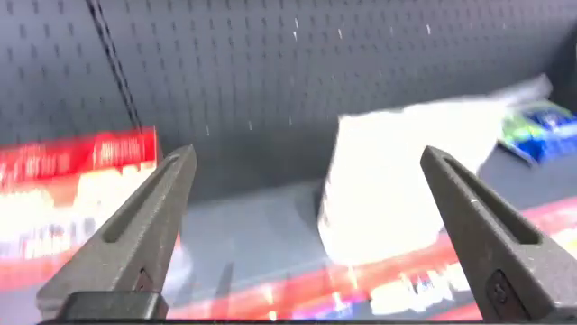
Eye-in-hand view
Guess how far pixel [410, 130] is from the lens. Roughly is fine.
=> About 27 cm.
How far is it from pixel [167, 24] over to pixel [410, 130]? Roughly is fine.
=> About 34 cm.
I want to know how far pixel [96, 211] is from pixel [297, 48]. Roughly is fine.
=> 36 cm
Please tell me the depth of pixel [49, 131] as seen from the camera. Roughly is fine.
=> It's roughly 42 cm from the lens.
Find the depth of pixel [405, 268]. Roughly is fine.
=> Roughly 37 cm from the viewpoint.
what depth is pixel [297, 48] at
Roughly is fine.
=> Close to 47 cm.
